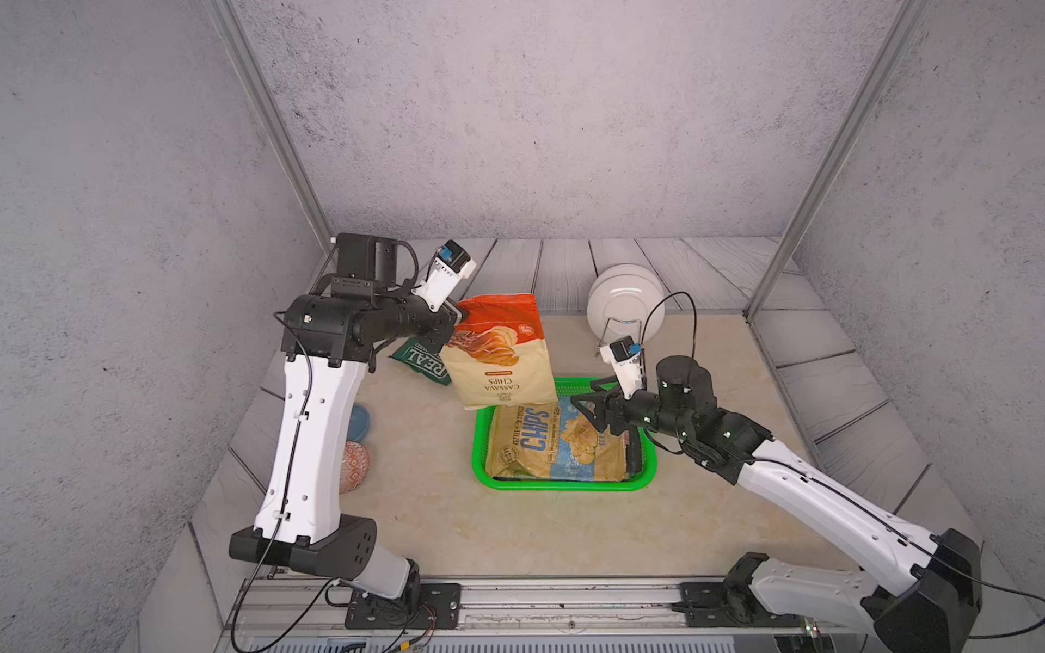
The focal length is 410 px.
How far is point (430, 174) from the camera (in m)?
0.949
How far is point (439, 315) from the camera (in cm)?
55.8
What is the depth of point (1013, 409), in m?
0.584
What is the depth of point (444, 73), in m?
0.801
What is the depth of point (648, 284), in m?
1.046
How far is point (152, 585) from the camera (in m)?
0.587
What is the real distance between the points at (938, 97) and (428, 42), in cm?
88.7
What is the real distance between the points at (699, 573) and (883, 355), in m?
0.555
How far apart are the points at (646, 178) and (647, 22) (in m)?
0.296
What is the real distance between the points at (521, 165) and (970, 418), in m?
0.929
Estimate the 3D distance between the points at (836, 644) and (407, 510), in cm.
82.3
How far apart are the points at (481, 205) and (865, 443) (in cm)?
99.5
